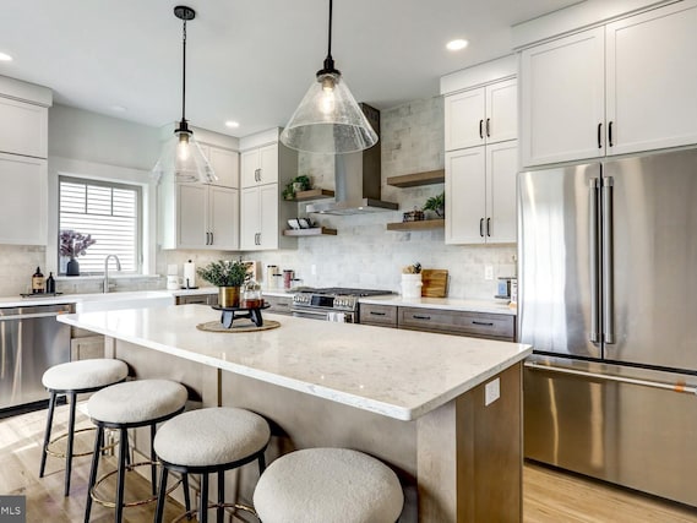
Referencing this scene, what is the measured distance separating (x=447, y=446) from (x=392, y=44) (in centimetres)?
282

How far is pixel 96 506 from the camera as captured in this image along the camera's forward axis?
84.1 inches

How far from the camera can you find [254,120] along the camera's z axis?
4.71 meters

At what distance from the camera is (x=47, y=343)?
352 centimetres

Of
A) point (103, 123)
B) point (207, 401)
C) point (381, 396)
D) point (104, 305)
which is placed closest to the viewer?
point (381, 396)

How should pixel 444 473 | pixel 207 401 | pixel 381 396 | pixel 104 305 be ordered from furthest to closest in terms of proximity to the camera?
pixel 104 305, pixel 207 401, pixel 444 473, pixel 381 396

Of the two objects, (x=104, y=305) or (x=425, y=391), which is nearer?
(x=425, y=391)

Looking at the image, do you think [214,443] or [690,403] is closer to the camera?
[214,443]

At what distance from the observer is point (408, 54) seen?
3.27 metres

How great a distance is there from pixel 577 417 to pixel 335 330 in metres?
1.56

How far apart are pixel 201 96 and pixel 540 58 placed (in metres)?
2.89

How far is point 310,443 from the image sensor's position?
1626mm

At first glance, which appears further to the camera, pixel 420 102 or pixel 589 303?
pixel 420 102

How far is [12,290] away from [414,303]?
367 cm

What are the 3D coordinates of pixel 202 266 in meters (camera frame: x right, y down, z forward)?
(-1.84, 0.06, 5.31)

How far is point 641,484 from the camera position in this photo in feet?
7.64

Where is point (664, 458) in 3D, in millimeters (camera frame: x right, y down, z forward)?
(1634, 1022, 2270)

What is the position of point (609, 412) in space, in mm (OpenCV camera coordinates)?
(1443, 835, 2418)

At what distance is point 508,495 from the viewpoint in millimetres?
1590

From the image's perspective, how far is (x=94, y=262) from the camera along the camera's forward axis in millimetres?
4477

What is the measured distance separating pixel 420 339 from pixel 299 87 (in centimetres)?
286

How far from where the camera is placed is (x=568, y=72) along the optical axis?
8.91 ft

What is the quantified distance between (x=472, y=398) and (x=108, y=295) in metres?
3.93
